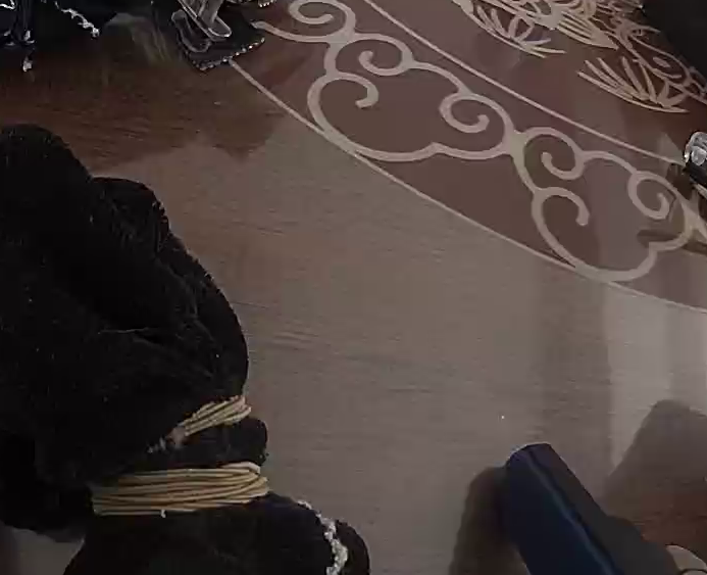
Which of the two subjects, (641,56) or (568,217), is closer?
(568,217)

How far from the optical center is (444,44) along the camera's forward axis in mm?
179

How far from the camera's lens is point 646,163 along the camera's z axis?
17.0 centimetres

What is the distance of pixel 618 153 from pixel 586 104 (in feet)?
0.063

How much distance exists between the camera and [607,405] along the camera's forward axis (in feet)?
0.434

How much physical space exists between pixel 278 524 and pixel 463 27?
0.529 ft

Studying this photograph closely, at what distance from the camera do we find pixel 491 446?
12.4 centimetres

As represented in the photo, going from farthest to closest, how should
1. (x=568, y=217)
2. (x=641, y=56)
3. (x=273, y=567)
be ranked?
(x=641, y=56) → (x=568, y=217) → (x=273, y=567)

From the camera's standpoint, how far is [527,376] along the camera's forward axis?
0.434 ft

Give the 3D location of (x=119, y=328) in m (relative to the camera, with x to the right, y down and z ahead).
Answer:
(-0.030, 0.005, 0.077)

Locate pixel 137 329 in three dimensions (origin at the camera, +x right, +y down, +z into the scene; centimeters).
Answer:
(-2.8, 0.6, 7.8)

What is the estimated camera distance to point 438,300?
13.7 cm

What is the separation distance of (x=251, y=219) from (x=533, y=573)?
94 mm

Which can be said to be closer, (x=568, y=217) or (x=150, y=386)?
(x=150, y=386)

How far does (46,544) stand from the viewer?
3.90 inches

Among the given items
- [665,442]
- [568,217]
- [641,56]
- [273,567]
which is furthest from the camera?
[641,56]

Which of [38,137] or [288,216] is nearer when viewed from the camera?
[38,137]

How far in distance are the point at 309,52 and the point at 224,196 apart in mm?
56

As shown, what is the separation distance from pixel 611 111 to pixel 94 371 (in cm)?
16.8

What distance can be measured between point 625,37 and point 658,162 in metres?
0.060

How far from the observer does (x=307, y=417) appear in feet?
0.394

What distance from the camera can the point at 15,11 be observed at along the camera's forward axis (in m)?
0.128

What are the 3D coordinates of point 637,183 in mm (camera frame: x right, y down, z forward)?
(82, -28, 166)
